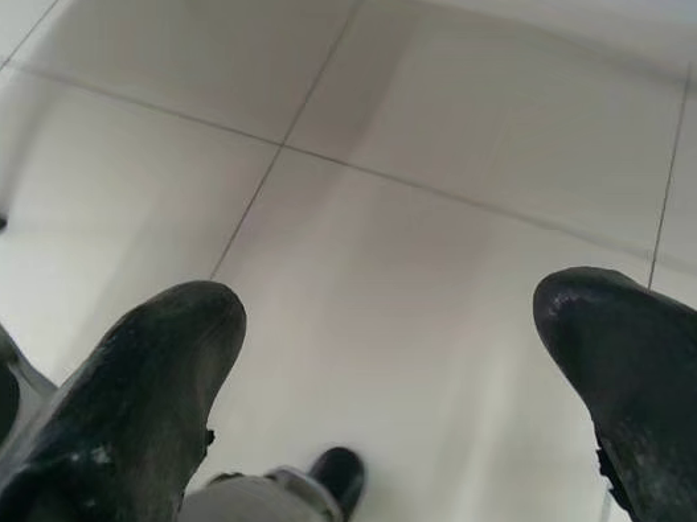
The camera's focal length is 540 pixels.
Q: By how much does the camera's distance to the point at (322, 4) exceed its distance to the point at (496, 411)? [centimetres]
A: ~28.6 centimeters
Q: Between the point at (644, 335) and the point at (113, 180), which is further from where the shot was taken?
A: the point at (113, 180)
Q: Hey, which is nearer the camera, the point at (247, 226) or the point at (605, 300)?
A: the point at (605, 300)
Q: I'd like the distance from the camera to the point at (15, 21). [centimetres]
A: ~94.9 centimeters
Q: How far is the point at (15, 21) to the point at (605, 300)? [centimetres]
A: ~116.5 centimeters
Q: Checking: how far is the point at (322, 4) from the point at (247, 226)? [centimetres]
A: ~43.6 centimeters
